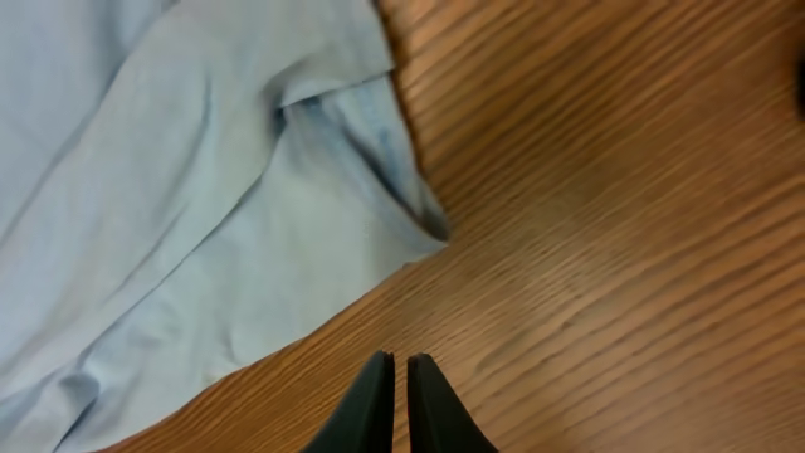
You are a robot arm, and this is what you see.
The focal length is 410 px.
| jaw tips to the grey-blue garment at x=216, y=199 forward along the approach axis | 4.0 in |
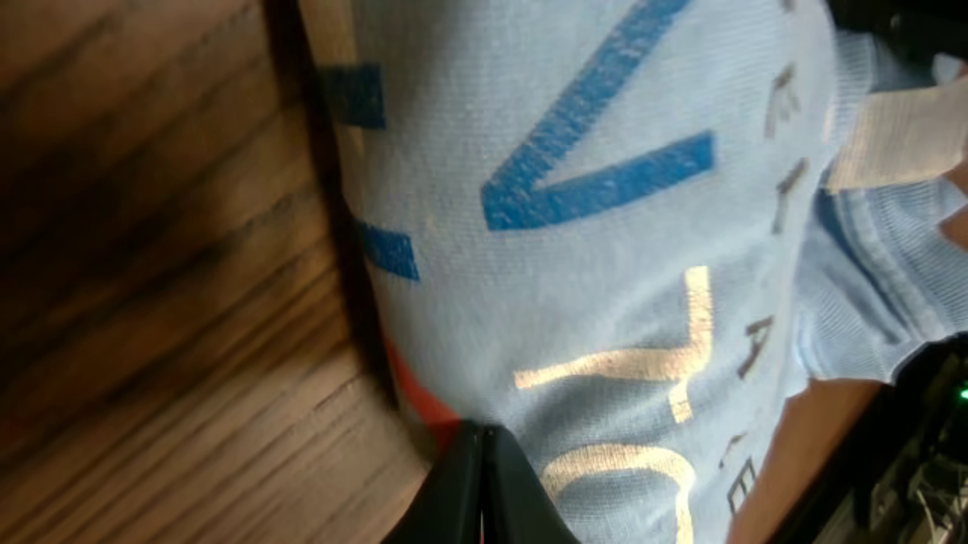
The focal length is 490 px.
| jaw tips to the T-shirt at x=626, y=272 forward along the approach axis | 0.5 in |
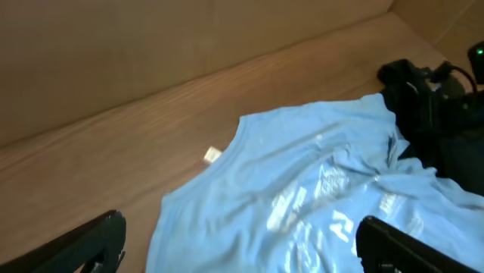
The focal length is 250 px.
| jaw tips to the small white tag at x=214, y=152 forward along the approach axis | 12.2 in |
